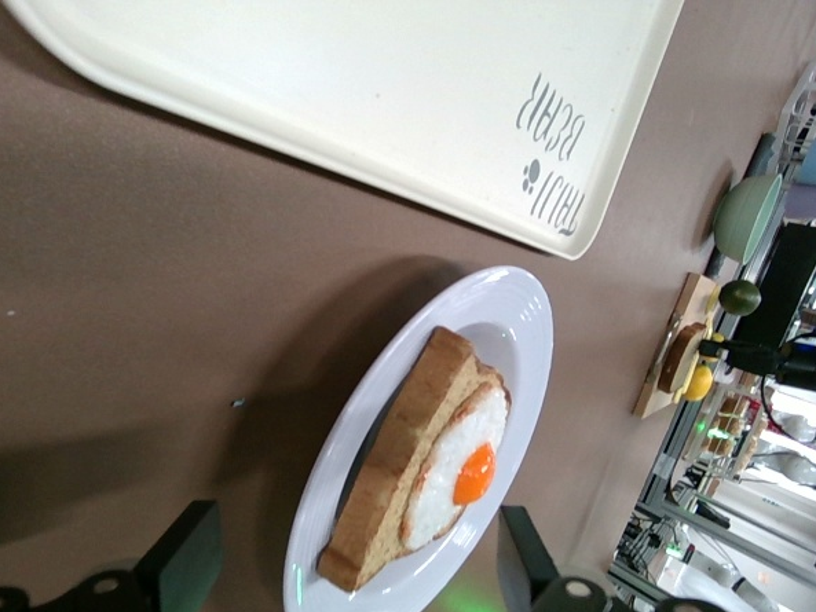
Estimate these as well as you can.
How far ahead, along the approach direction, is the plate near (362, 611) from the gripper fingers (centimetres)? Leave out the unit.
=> 10.2
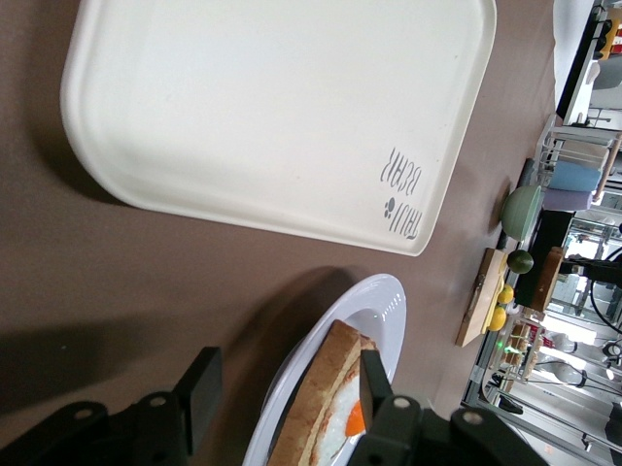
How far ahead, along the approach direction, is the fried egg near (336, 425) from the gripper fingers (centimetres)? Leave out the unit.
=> 8.9
